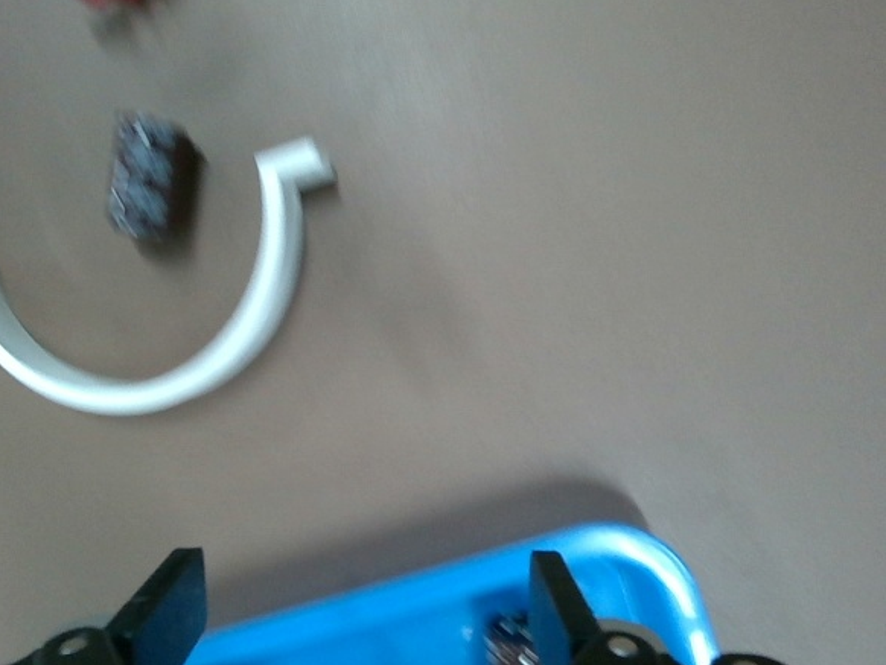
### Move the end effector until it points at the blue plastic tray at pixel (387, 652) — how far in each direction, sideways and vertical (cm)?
0.2 centimetres right / 8.5 centimetres down

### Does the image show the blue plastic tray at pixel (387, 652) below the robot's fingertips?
yes

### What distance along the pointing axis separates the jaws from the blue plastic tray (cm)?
10.8 centimetres

